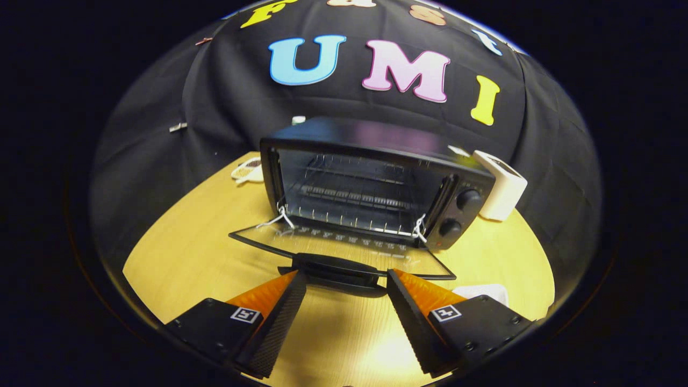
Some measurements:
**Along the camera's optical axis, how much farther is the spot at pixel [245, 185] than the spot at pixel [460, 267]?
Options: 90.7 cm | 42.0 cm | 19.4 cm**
19.4 cm

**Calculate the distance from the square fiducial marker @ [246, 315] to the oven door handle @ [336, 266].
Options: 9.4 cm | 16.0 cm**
9.4 cm

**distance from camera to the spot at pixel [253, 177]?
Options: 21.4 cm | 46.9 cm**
46.9 cm

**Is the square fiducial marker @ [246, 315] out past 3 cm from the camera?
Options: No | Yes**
Yes

